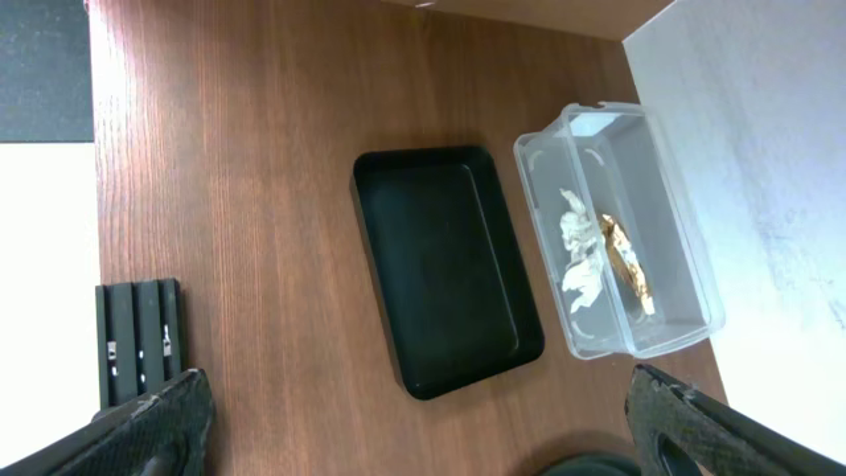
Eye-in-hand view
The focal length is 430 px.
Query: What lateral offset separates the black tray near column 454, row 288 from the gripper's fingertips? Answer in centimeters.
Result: It comes to 3 cm to the right.
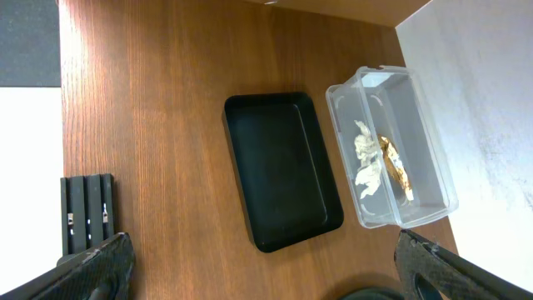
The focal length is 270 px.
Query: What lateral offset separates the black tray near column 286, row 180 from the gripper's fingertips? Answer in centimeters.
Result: It comes to 3 cm to the right.
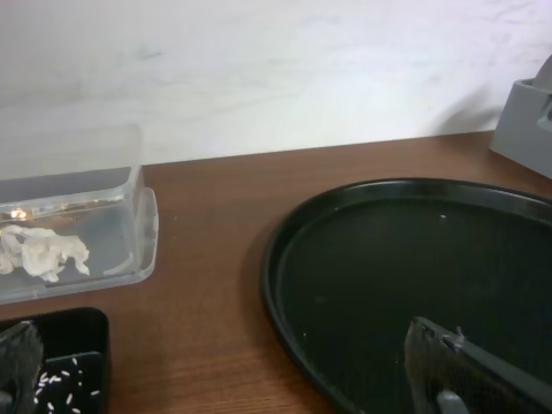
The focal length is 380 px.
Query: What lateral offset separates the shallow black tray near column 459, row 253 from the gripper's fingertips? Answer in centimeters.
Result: It comes to 24 cm to the right.
